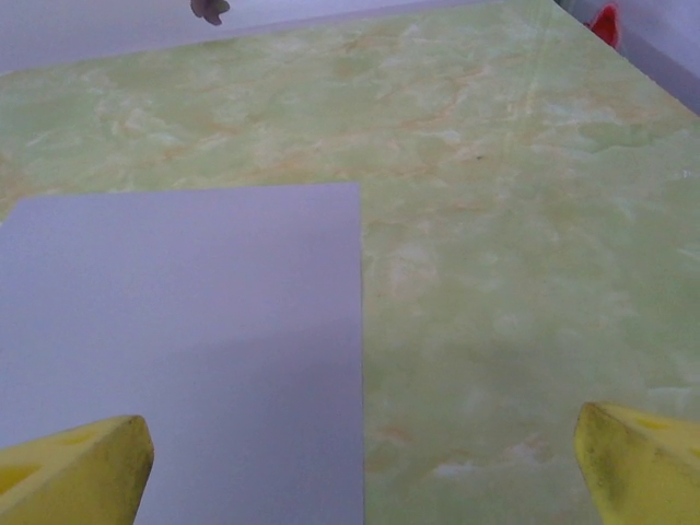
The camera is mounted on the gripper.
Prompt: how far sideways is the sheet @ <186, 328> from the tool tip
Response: Left: 2.9 in.

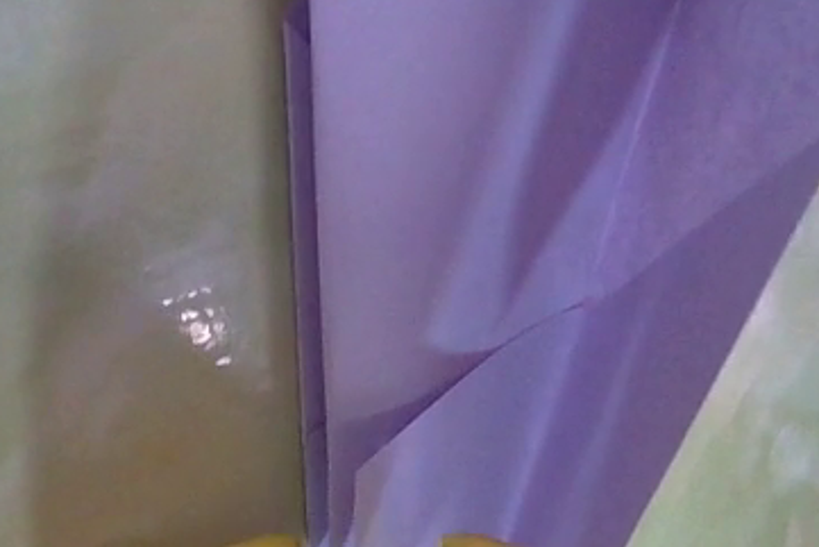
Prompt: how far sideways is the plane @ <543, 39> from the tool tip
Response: Right: 0.8 in.

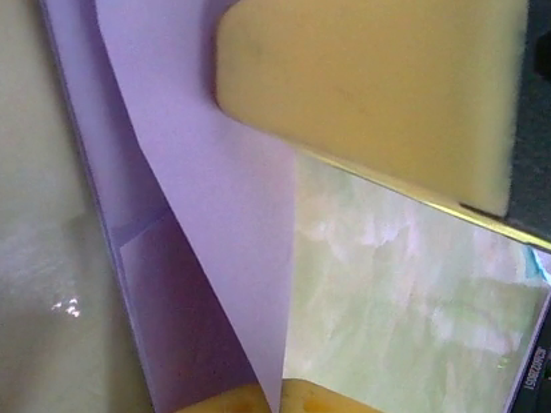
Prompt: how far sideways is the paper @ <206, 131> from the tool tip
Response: Left: 0.4 in.

